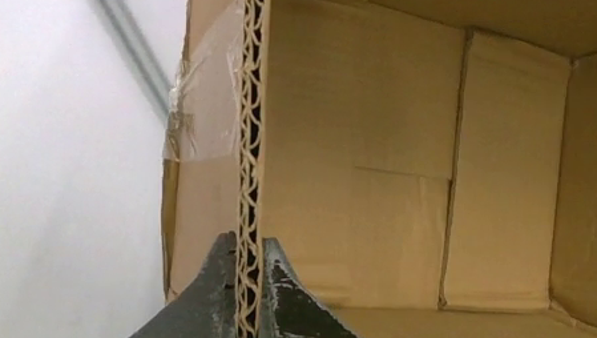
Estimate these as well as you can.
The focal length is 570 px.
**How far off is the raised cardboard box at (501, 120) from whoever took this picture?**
366 millimetres

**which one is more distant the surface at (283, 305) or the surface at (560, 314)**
The surface at (560, 314)

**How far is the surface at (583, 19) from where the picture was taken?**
343 millimetres

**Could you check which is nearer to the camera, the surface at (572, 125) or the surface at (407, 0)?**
The surface at (407, 0)

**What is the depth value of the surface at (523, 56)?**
370 millimetres

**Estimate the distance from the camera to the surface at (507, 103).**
367 millimetres

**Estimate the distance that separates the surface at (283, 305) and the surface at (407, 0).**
267 millimetres

